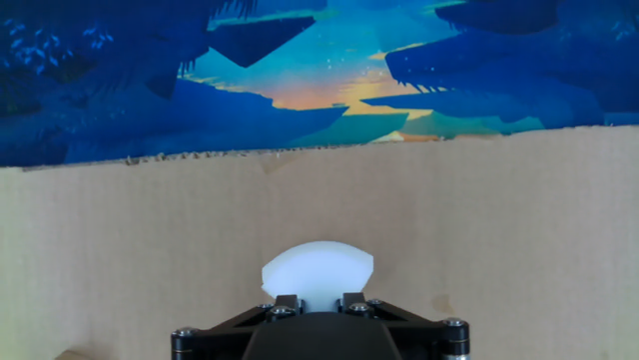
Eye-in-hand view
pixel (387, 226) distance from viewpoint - 11 inches
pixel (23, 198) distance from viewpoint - 11 inches
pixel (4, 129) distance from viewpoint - 11 inches
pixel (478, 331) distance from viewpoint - 11 inches
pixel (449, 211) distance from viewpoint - 11 inches
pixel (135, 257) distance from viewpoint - 11 inches
